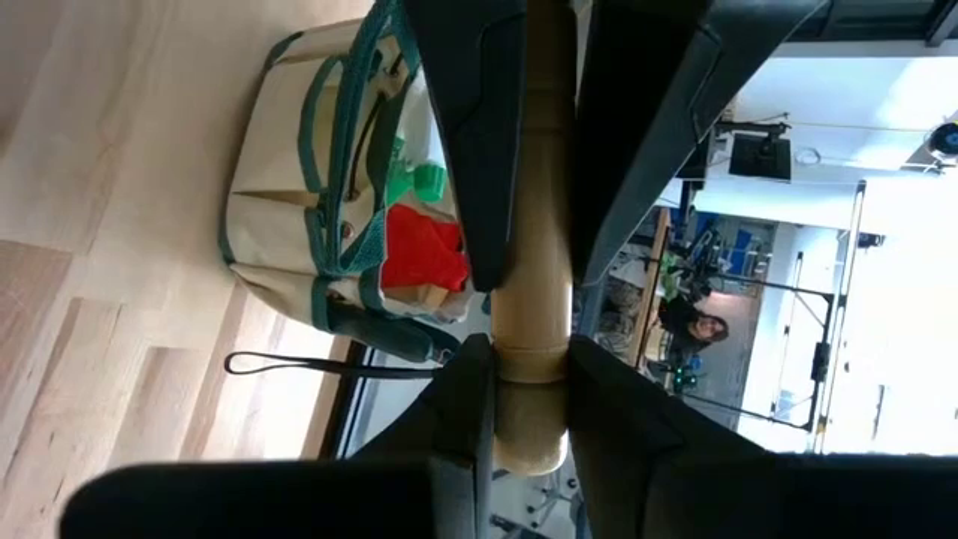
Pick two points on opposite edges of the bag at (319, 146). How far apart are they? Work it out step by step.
Physical size ≈ 20.0 cm
Edge pixels: (304, 32), (344, 333)
Apparent size = √((344 − 304)² + (333 − 32)²) = 304 px
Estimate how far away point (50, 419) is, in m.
0.248
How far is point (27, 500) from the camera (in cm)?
24.5
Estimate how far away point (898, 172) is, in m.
3.632
